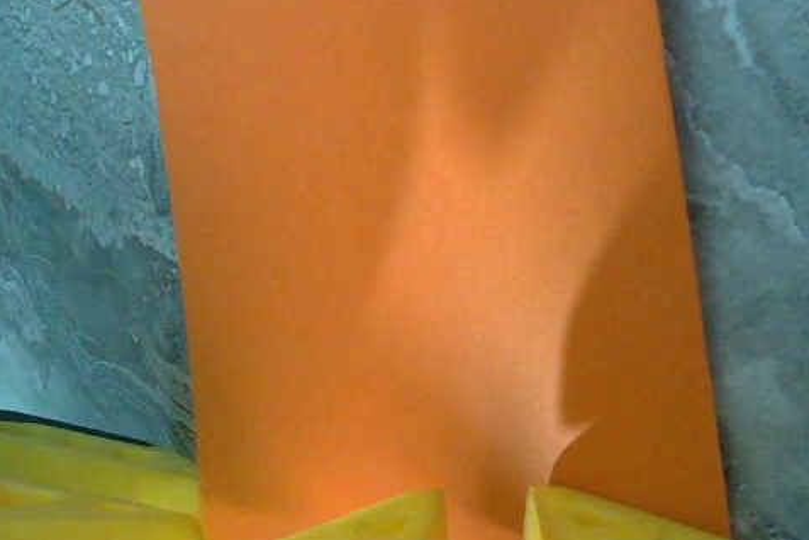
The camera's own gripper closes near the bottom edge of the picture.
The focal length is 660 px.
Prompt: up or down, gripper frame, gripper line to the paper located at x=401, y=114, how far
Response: 5.2 centimetres up

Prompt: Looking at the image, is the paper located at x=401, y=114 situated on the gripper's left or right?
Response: left

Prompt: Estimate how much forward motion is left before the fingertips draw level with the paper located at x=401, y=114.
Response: 2.2 centimetres

